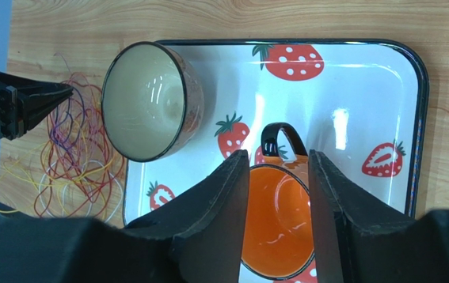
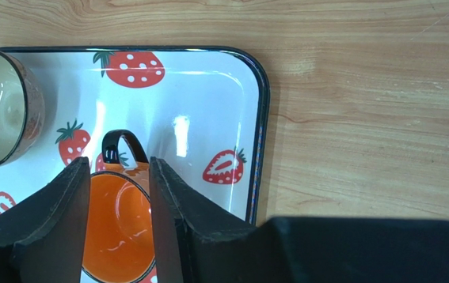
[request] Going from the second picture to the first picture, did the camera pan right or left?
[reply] left
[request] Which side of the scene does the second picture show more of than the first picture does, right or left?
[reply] right
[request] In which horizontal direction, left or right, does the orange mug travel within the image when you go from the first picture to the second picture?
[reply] left
